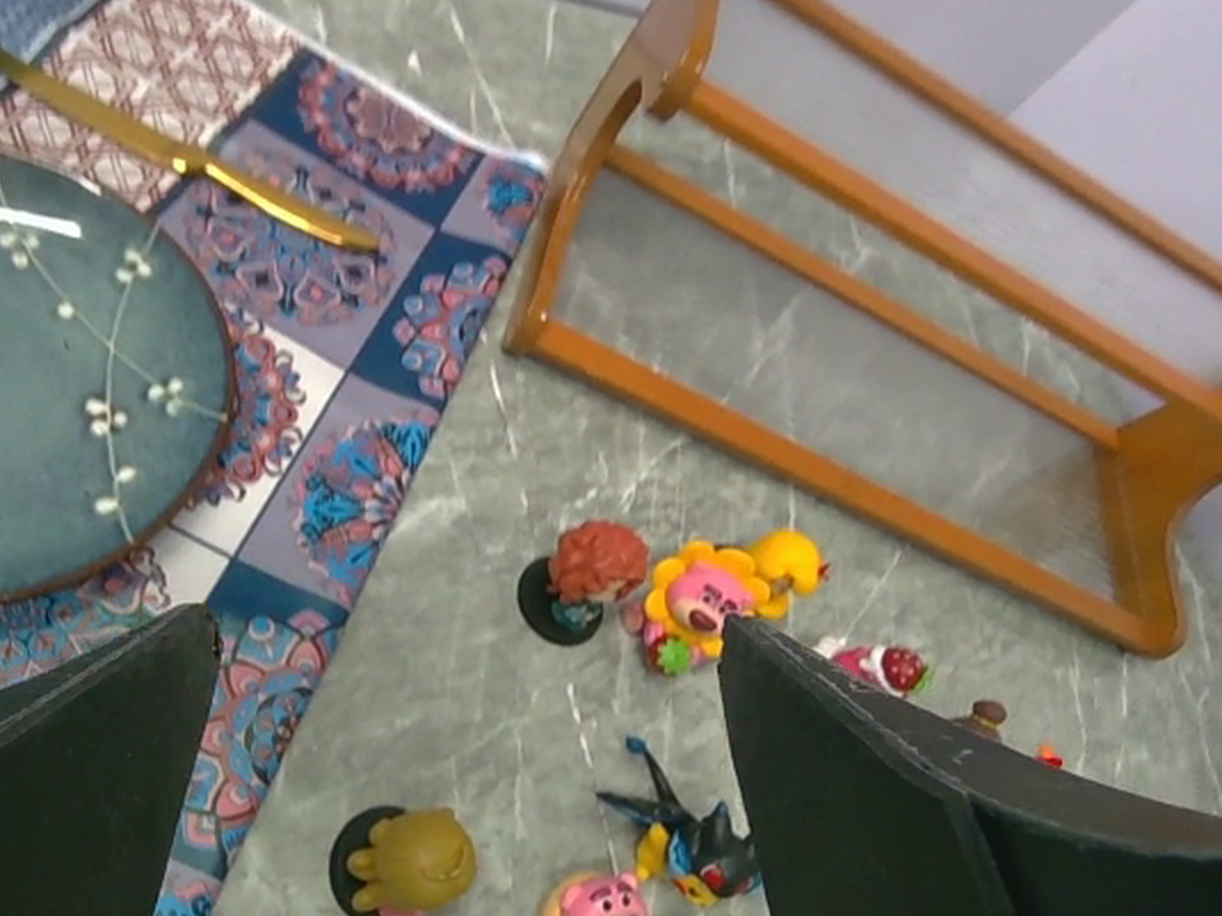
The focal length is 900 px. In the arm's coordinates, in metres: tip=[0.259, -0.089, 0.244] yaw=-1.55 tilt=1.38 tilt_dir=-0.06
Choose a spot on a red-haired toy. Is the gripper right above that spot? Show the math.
Red-haired toy: at (567, 588)
Spot straight below the gripper: (242, 823)
Offset right in the picture ≈ 0.123 m
Offset up in the picture ≈ 0.107 m
Picture right, in the arm's axes = (cos(yaw), sin(yaw)) = (cos(-1.55), sin(-1.55)) = (0.021, -1.000)
Picture up, in the arm's axes = (-sin(yaw), cos(yaw)) = (1.000, 0.021)
Move = offset right * picture right + offset up * picture up = 0.123 * (0.021, -1.000) + 0.107 * (1.000, 0.021) = (0.110, -0.121) m
New position = tip + move = (0.259, -0.089) + (0.110, -0.121) = (0.369, -0.210) m
Length of the move = sqrt(0.110^2 + (-0.121)^2) = 0.164 m
Lined up (within 0.02 m)? 0.164 >= 0.02, so no
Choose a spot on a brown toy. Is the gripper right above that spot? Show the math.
Brown toy: at (400, 862)
Spot straight below the gripper: (242, 823)
Offset right in the picture ≈ 0.051 m
Offset up in the picture ≈ -0.015 m
Picture right, in the arm's axes = (cos(yaw), sin(yaw)) = (cos(-1.55), sin(-1.55)) = (0.021, -1.000)
Picture up, in the arm's axes = (-sin(yaw), cos(yaw)) = (1.000, 0.021)
Move = offset right * picture right + offset up * picture up = 0.051 * (0.021, -1.000) + (-0.015) * (1.000, 0.021) = (-0.014, -0.051) m
New position = tip + move = (0.259, -0.089) + (-0.014, -0.051) = (0.245, -0.140) m
Length of the move = sqrt((-0.014)^2 + (-0.051)^2) = 0.053 m
Lined up (within 0.02 m)? 0.053 >= 0.02, so no
